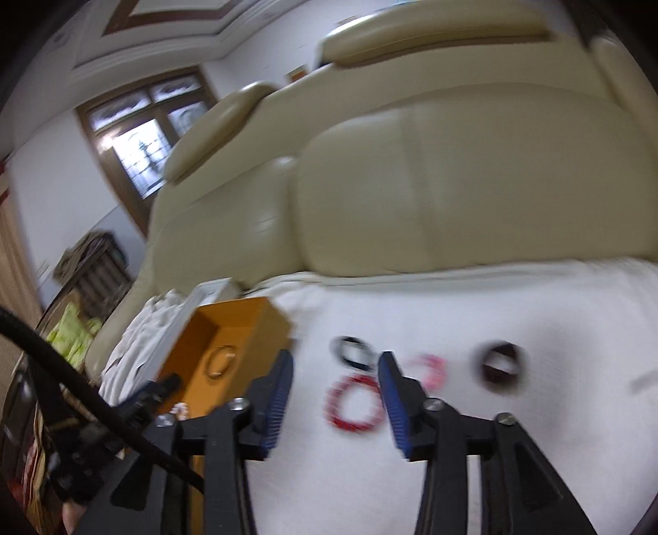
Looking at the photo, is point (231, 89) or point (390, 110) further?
point (231, 89)

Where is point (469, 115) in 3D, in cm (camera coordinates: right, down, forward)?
(17.8, -23.1, 23.8)

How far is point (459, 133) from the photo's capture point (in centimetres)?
24.9

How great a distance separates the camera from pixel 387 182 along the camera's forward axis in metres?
0.315

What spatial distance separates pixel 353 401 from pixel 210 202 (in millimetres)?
612

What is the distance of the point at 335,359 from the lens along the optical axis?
0.930ft

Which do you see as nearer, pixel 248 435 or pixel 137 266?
pixel 248 435

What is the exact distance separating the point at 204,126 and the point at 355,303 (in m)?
0.666

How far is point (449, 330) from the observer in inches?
9.70

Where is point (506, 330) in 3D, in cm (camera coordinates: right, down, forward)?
(17.6, 4.0, 21.3)

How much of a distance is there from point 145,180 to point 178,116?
1.115m

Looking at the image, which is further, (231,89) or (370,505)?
(231,89)

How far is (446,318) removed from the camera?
0.857ft

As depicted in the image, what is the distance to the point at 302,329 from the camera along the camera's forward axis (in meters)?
0.349

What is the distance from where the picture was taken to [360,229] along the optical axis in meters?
0.359

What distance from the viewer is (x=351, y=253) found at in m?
0.380

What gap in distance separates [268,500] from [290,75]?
4459 mm

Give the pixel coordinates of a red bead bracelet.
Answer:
(353, 405)
